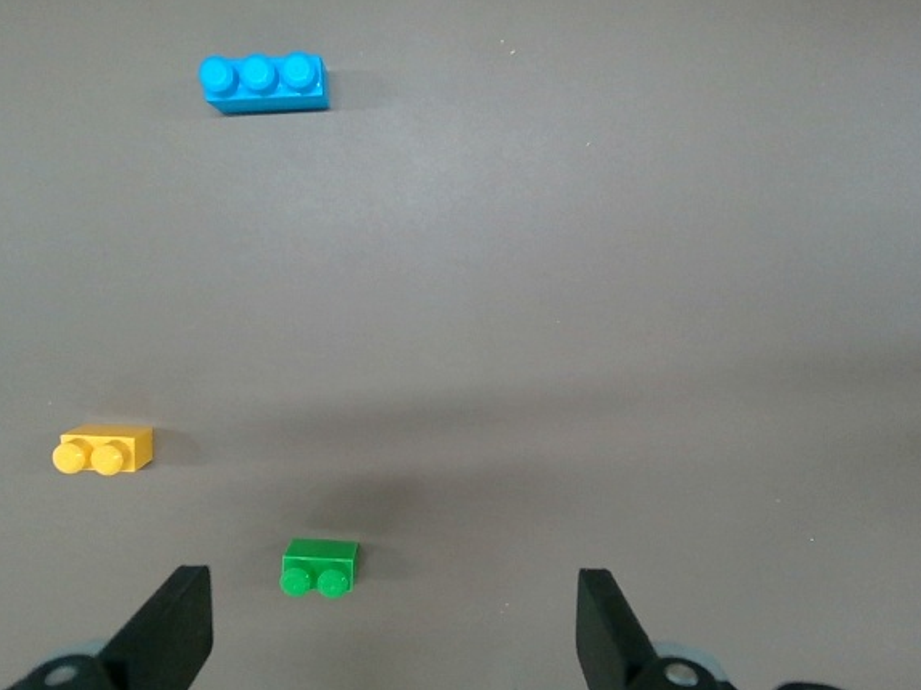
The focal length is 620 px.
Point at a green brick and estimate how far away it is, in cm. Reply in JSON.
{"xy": [323, 565], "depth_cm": 54.2}
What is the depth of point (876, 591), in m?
0.61
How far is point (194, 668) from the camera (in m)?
0.15
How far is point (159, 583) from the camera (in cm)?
58.3
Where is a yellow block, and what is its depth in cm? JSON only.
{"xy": [108, 451], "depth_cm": 51.4}
